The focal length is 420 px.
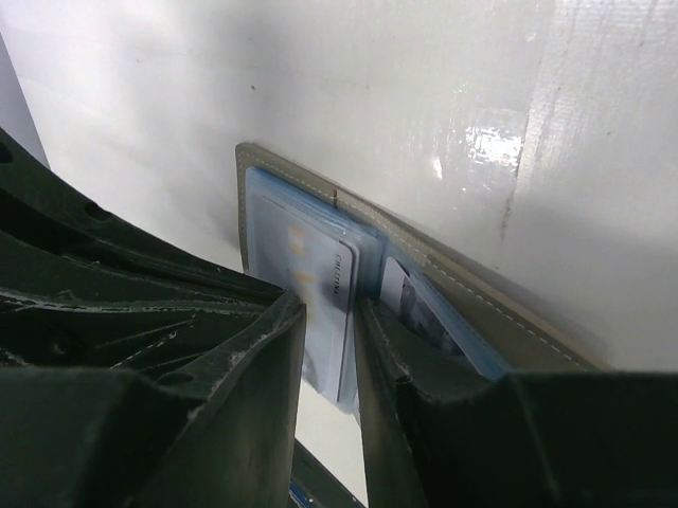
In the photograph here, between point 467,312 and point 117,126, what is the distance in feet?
0.902

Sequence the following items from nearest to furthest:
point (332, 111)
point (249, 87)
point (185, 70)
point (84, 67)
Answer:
point (332, 111)
point (249, 87)
point (185, 70)
point (84, 67)

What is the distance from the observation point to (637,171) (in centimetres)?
8.3

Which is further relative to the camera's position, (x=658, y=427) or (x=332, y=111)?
(x=332, y=111)

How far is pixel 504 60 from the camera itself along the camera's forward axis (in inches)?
3.66

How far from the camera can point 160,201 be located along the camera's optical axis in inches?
10.95

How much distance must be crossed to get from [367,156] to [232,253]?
0.120 metres

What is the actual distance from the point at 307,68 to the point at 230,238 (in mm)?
111

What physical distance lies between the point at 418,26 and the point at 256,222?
10.1 centimetres

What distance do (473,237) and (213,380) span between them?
3.07 inches

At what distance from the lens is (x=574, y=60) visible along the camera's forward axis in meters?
0.083

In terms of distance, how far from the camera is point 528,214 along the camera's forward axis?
0.334 feet

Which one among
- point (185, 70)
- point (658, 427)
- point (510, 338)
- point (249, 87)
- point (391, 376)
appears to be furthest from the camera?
point (185, 70)

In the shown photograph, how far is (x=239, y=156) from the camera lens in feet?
0.605

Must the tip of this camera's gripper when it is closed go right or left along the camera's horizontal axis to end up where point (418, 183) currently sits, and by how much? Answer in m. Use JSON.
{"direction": "right", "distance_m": 0.027}

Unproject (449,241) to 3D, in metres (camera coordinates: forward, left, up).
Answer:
(0.121, -0.033, 0.003)

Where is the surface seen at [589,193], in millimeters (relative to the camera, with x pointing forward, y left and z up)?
(90, -55, 13)

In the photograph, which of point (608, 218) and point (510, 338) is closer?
point (608, 218)

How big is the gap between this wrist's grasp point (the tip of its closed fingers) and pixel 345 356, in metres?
0.027

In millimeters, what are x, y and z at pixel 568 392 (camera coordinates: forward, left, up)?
(32, -18, -11)

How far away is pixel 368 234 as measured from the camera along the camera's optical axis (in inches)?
5.39

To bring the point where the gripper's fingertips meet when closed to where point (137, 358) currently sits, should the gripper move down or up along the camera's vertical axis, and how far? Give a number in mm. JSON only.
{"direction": "down", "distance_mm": 20}

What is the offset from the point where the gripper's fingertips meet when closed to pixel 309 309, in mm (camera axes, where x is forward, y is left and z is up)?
(19, 8, -5)

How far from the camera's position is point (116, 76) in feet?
0.845

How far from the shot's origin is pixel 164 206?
276 mm

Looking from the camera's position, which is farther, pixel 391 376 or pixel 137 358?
pixel 137 358

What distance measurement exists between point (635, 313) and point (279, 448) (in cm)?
8.3
